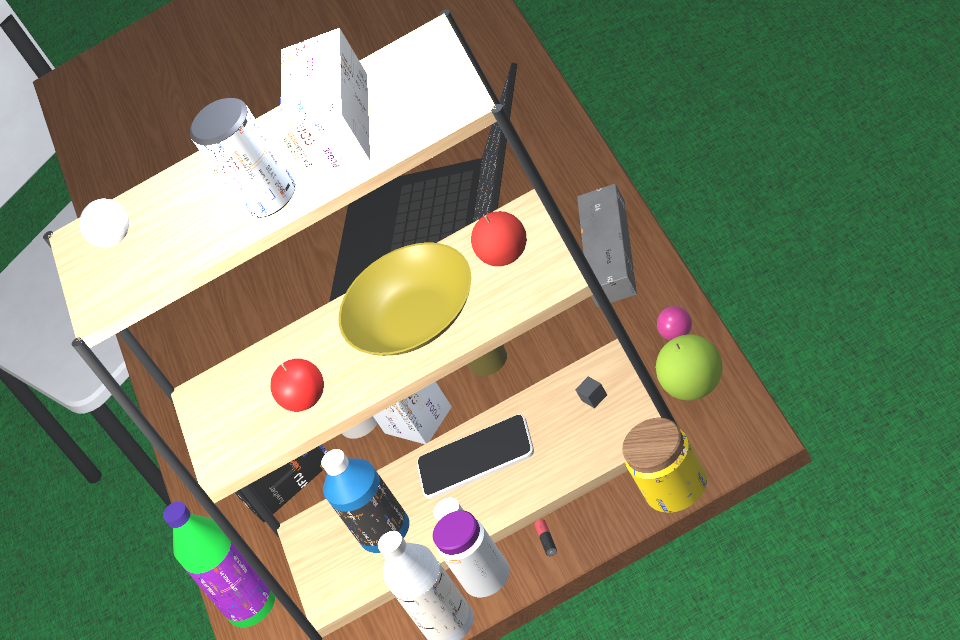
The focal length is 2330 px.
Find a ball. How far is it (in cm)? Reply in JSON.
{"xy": [104, 223], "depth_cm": 249.2}
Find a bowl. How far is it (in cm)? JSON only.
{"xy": [405, 299], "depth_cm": 271.6}
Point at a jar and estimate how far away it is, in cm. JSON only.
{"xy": [664, 465], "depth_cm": 268.8}
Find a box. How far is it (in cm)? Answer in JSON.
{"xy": [607, 241], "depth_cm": 304.1}
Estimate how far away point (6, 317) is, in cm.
392.9
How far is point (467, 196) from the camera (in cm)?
324.5
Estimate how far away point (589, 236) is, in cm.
306.0
